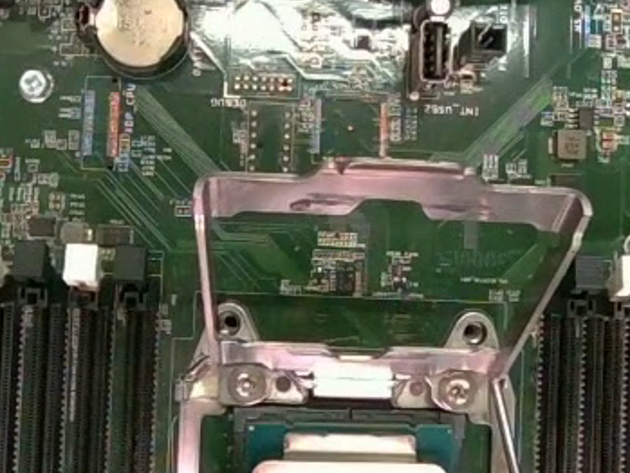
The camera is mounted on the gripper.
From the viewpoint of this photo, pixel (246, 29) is 165 mm away.
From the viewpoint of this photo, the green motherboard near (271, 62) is 165 mm away.
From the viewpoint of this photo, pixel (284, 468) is 152 mm away.
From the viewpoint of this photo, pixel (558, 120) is 168 mm away.
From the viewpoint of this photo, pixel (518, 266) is 166 mm away.
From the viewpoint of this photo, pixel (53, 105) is 162 mm away.
